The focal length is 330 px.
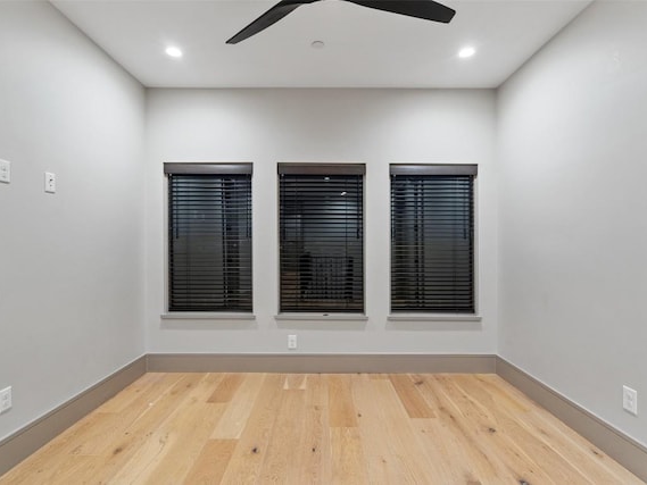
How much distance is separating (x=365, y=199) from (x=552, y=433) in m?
2.20

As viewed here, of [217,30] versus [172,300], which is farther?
[172,300]

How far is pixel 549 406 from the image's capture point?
93.3 inches

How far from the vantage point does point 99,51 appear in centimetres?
250

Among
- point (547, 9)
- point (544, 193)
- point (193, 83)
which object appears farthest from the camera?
point (193, 83)

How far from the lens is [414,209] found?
10.5 feet

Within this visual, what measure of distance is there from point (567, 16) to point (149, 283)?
12.6 feet

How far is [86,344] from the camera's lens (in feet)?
7.76

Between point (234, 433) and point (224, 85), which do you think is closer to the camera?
point (234, 433)

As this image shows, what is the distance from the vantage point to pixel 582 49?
2.09 meters

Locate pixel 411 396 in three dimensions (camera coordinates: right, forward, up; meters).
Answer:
(0.69, 2.60, -1.22)

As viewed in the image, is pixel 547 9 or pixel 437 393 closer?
pixel 547 9

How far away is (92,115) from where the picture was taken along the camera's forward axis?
2431mm

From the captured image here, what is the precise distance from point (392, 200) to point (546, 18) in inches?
65.8

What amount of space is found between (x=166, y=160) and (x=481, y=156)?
2986 mm

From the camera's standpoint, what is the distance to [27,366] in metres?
1.90

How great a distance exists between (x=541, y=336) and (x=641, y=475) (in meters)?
0.94

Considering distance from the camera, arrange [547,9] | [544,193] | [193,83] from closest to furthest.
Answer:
[547,9] → [544,193] → [193,83]

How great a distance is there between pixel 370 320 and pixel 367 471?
1.48 meters

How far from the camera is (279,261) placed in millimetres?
3164

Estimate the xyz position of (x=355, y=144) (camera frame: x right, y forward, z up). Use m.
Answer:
(0.30, 3.13, 0.93)

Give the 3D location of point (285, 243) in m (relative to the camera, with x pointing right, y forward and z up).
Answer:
(-0.36, 3.21, -0.01)

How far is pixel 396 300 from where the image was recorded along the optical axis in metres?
3.19
